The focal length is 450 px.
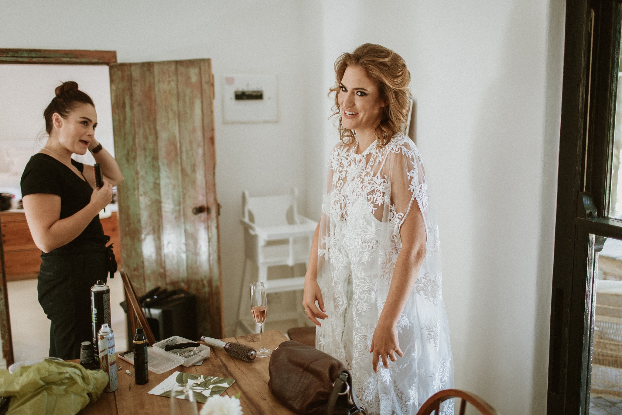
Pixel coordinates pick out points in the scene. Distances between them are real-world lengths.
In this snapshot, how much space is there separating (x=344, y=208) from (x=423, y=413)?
0.70 meters

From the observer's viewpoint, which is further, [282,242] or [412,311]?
[282,242]

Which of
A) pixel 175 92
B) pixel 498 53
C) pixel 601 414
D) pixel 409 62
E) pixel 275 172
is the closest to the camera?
pixel 601 414

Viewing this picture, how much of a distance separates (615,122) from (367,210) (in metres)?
0.76

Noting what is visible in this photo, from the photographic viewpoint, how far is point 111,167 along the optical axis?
2.38m

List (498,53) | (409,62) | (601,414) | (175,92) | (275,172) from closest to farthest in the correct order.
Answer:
(601,414), (498,53), (409,62), (175,92), (275,172)

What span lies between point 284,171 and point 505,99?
2401 millimetres

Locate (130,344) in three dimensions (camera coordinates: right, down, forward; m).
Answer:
(-1.24, 0.93, 3.05)

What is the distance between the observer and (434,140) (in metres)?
2.05

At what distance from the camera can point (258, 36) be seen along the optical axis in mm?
3592

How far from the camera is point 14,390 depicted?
1.02 meters

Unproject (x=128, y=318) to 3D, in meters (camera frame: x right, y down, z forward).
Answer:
(-1.17, 0.71, 2.87)

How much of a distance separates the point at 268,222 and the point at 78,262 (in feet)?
6.38

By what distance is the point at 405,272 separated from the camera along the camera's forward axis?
4.46ft

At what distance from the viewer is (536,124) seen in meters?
1.46

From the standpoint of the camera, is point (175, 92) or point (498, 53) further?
point (175, 92)

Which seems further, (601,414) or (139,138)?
(139,138)

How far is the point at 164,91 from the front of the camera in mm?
3096

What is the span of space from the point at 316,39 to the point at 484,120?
2.04 meters

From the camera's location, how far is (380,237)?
4.75ft

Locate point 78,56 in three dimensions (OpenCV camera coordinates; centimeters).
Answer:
(-164, -106, 314)

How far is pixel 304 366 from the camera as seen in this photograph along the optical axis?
1.11 m

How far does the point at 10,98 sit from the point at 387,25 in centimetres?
461
